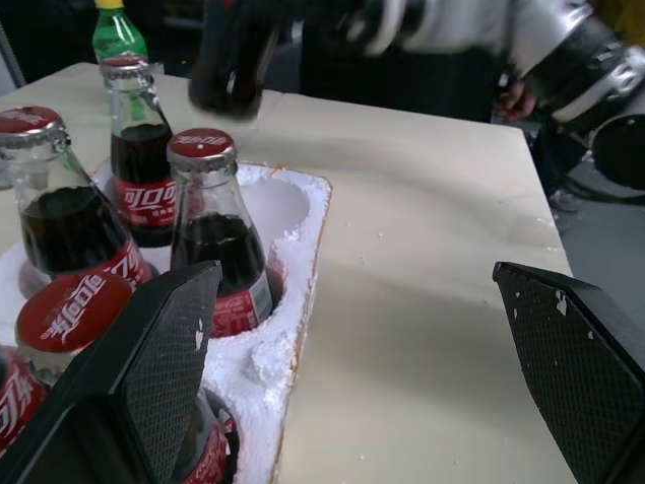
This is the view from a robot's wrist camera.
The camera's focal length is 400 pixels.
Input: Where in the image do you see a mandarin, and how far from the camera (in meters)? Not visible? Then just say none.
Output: none
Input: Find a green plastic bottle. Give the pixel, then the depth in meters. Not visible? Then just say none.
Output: column 116, row 29, 0.505 m
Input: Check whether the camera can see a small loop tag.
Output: No
